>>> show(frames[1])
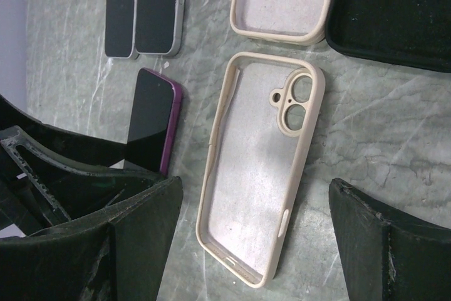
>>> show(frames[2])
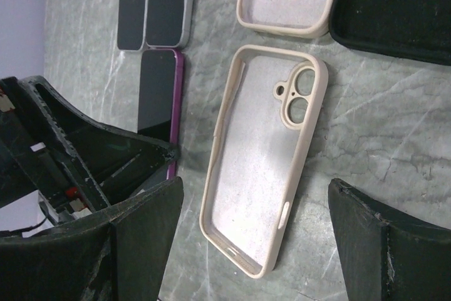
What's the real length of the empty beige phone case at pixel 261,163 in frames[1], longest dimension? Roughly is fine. approx. 0.15 meters
